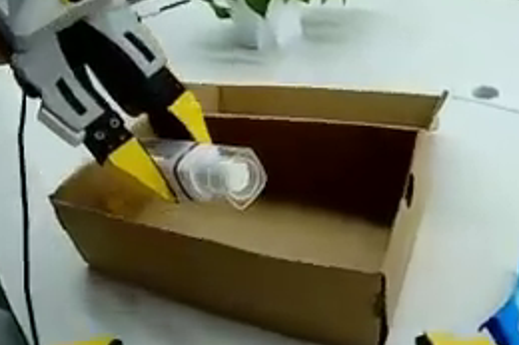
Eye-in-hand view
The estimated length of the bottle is 0.063 meters.
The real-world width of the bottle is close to 0.033 meters.
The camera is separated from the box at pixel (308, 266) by 0.232 meters.
